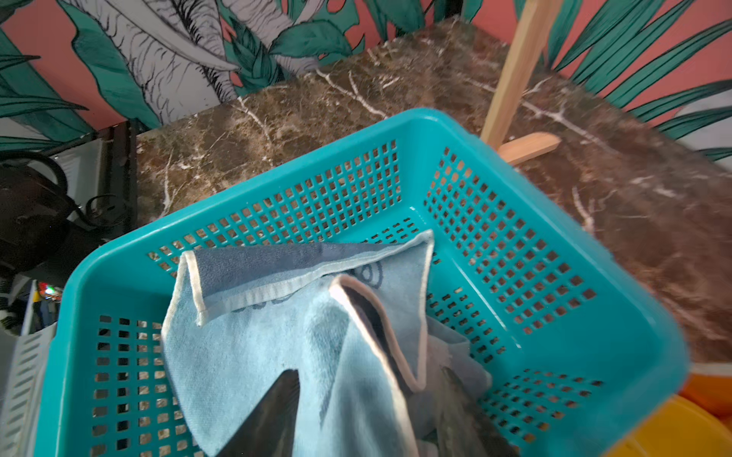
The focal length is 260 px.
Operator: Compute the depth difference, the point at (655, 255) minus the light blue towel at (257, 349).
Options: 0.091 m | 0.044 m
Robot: 0.044 m
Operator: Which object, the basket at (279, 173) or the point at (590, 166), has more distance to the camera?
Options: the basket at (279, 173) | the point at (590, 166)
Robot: the point at (590, 166)
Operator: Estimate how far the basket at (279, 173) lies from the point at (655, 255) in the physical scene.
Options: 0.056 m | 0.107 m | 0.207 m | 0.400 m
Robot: 0.400 m
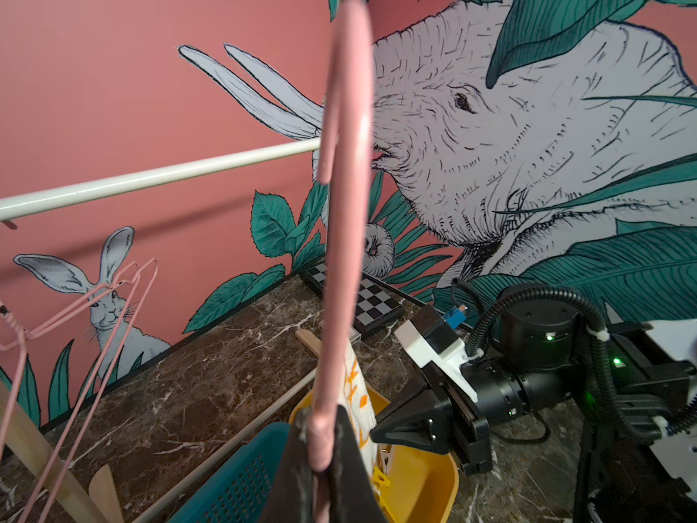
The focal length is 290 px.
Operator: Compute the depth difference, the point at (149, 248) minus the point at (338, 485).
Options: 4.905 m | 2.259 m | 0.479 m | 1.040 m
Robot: 0.479 m
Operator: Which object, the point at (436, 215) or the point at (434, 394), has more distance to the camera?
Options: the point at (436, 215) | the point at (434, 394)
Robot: the point at (436, 215)
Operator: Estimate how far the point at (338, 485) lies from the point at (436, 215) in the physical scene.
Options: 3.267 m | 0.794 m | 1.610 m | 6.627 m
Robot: 0.794 m
